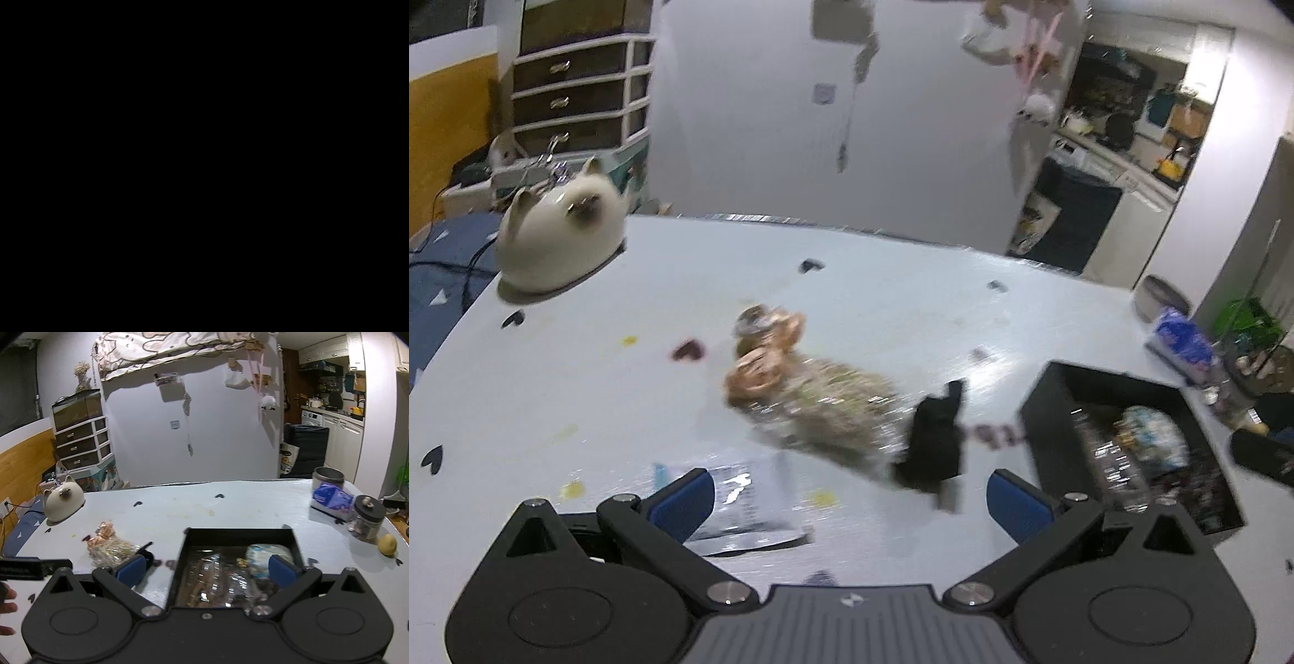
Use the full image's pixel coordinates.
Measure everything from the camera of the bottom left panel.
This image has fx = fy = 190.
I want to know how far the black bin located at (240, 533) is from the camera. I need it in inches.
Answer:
That's 13.5 in.
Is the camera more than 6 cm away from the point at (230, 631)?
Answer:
no
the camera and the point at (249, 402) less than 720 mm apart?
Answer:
no
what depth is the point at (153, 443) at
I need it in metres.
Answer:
1.166 m.
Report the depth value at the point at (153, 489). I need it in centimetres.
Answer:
Somewhere near 64.4 cm.
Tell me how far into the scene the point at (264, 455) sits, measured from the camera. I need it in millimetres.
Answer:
Around 1190 mm.
